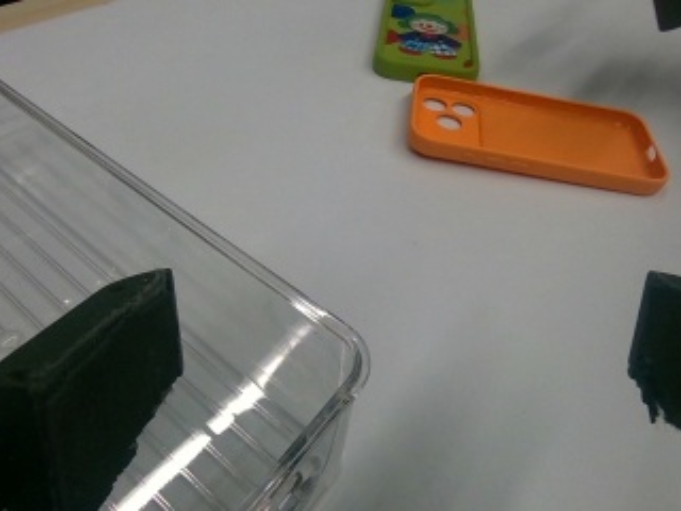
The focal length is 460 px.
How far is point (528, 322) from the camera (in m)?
0.201
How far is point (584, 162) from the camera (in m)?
0.280
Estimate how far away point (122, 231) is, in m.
0.214
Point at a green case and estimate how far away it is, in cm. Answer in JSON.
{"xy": [428, 28], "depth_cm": 36.0}
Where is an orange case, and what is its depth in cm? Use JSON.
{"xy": [482, 124], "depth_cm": 29.4}
